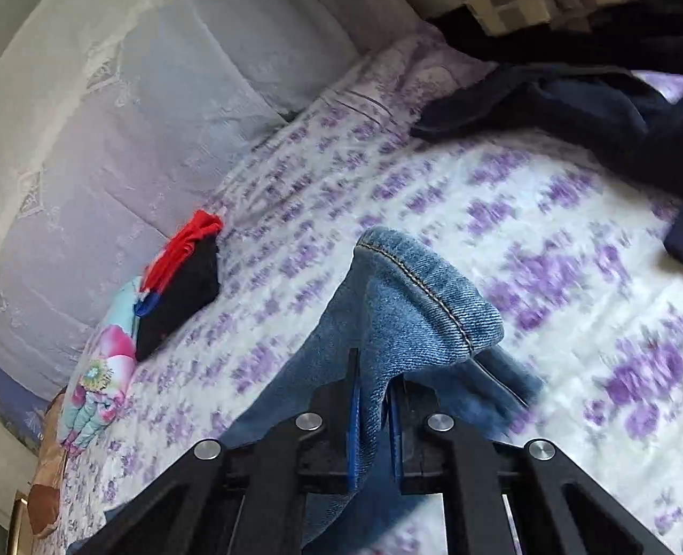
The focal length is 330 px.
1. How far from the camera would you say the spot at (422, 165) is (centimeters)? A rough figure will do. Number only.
41
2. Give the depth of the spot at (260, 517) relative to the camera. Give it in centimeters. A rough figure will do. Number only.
5
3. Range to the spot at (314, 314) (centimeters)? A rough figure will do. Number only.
33
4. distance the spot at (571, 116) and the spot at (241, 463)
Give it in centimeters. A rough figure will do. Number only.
32
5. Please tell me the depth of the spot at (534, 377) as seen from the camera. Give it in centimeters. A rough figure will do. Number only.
14
